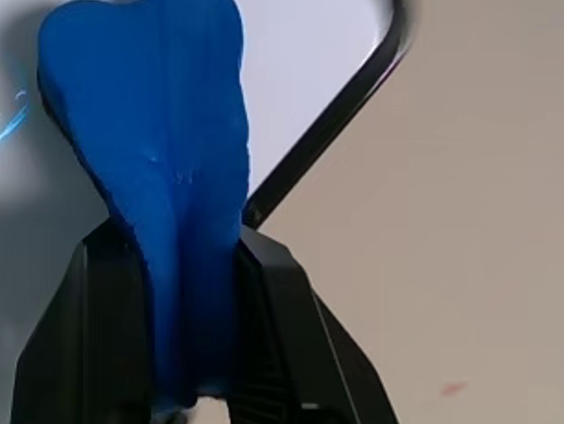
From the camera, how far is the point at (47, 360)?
Its depth is about 8.9cm.
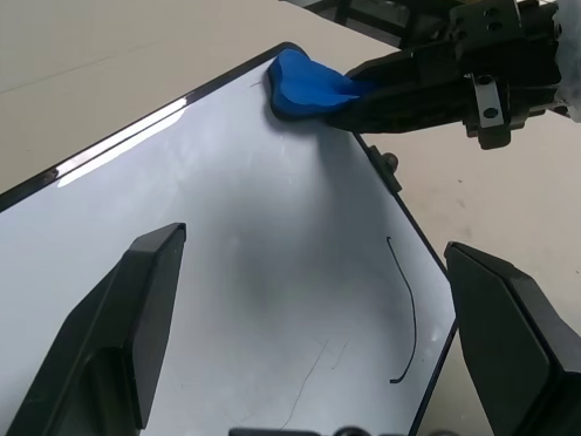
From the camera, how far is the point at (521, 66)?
Its depth is about 21.4cm.
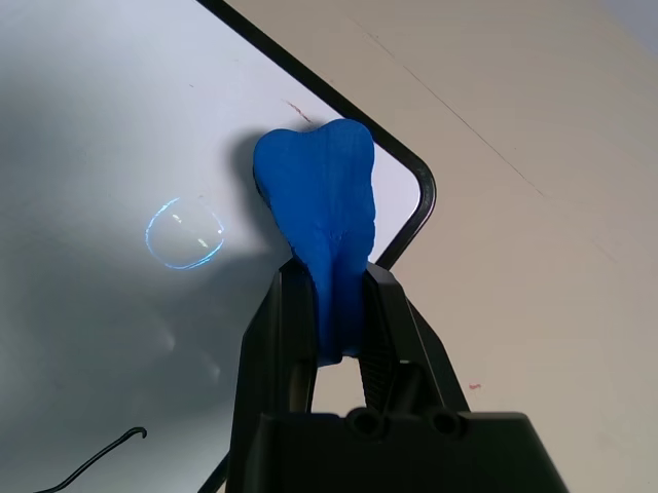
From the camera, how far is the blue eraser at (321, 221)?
Its depth is about 11.7cm.
